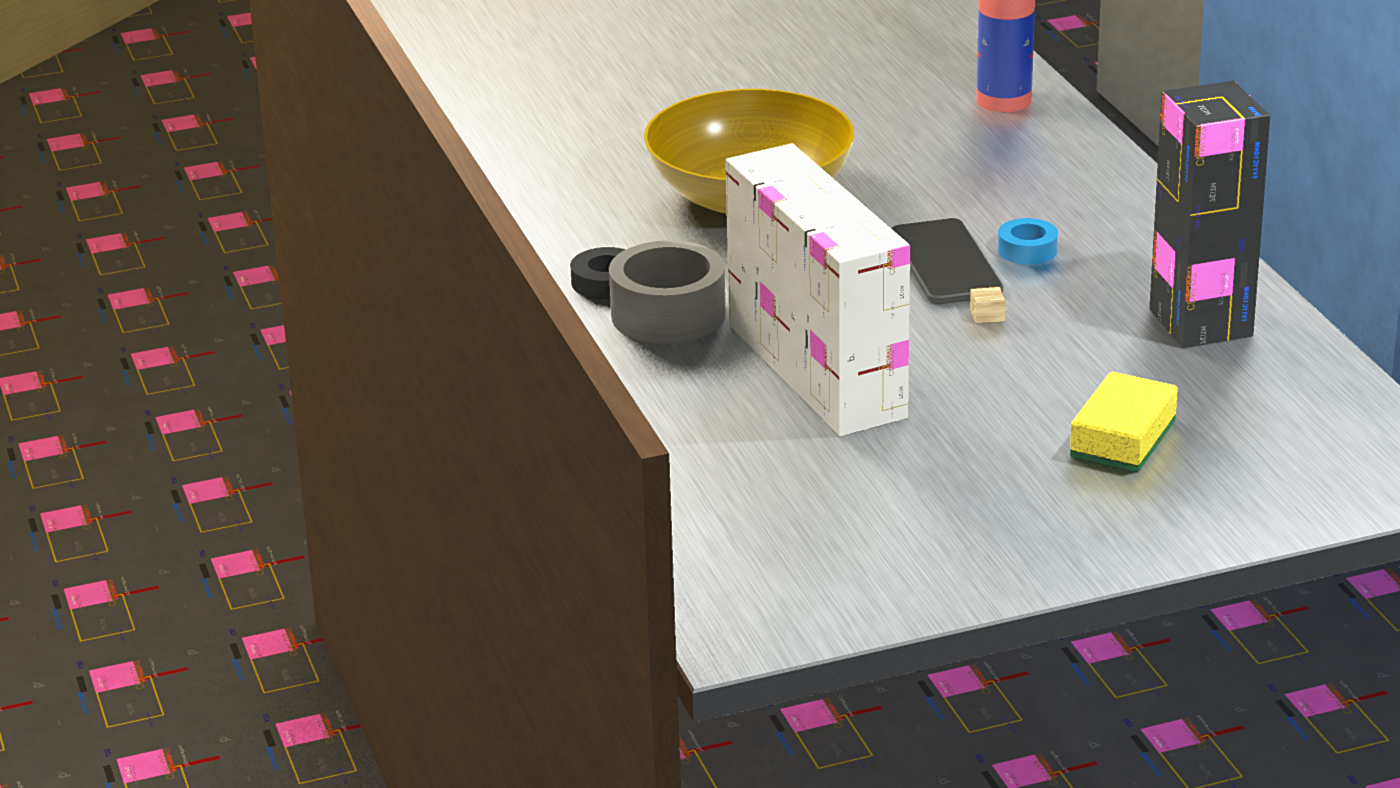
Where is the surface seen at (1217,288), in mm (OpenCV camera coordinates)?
(440, -90, 2631)

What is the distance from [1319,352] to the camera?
2641 millimetres

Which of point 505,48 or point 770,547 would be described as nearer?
point 770,547

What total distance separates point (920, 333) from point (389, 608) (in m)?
0.789

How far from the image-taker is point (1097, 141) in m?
3.001

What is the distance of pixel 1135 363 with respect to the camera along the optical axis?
103.63 inches

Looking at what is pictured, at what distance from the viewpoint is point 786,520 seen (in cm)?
243.5

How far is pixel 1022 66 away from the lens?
3042 mm

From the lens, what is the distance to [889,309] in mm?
2502

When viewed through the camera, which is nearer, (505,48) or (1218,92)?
(1218,92)

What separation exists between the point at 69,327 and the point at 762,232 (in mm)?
2035

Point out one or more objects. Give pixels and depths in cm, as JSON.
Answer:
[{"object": "box", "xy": [1208, 213], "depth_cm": 259.0}]

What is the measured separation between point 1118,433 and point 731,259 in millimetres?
390

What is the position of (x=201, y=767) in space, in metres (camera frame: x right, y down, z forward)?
(-0.564, 0.422, 3.501)

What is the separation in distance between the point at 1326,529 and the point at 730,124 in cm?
81.7

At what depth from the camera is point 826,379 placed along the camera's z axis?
253.8 cm

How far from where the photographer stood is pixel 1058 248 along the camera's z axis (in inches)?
110.78
